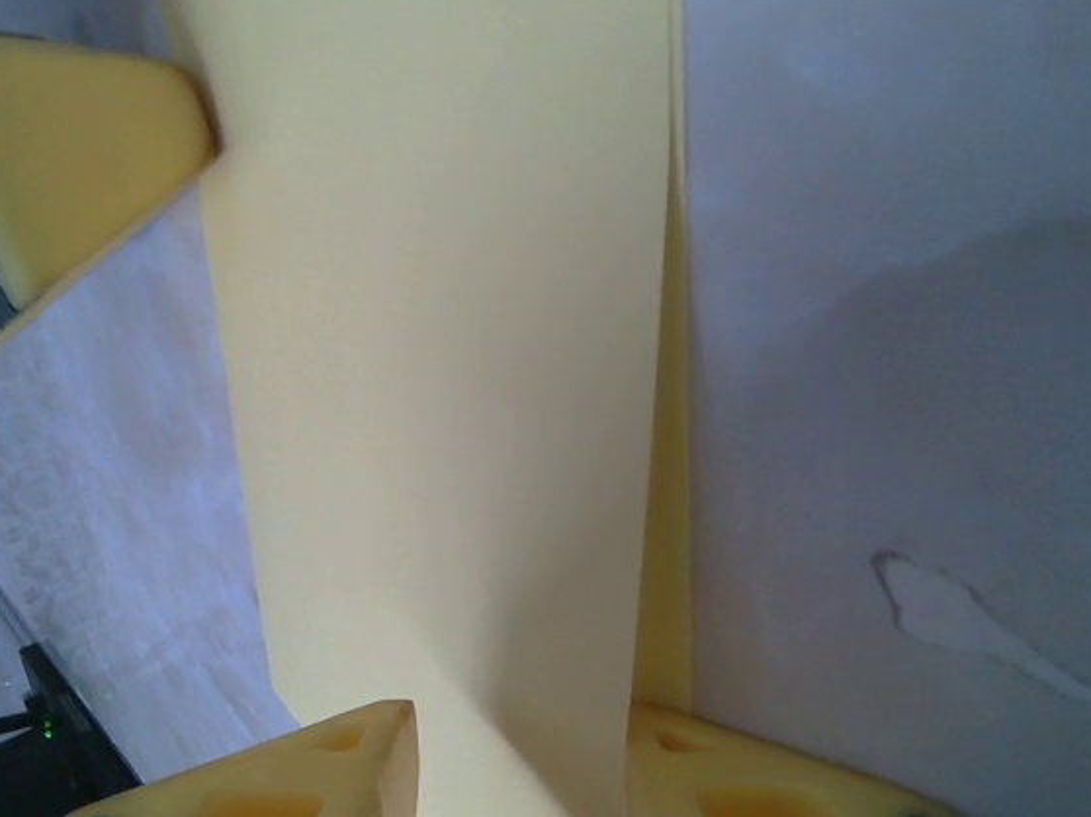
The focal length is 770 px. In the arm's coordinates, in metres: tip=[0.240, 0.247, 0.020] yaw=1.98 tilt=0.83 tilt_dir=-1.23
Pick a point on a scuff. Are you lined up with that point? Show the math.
Scuff: at (947, 608)
Where the gripper would land, going straight down: (563, 705)
Gap right in the image ≈ 0.039 m
Gap up in the image ≈ 0.034 m
Image right, in the arm's axes = (cos(yaw), sin(yaw)) = (cos(1.98), sin(1.98)) = (-0.398, 0.917)
Image up, in the arm's axes = (-sin(yaw), cos(yaw)) = (-0.917, -0.398)
Move = gap right · image right + gap up · image up = 0.039 · (-0.398, 0.917) + 0.034 · (-0.917, -0.398) = (-0.047, 0.022) m
Goal = tip + move = (0.240, 0.247) + (-0.047, 0.022) = (0.193, 0.269) m
Distance to move = √((-0.047)² + 0.022²) = 0.052 m
Lined up (within 0.02 m)? 0.052 ≥ 0.02, so no
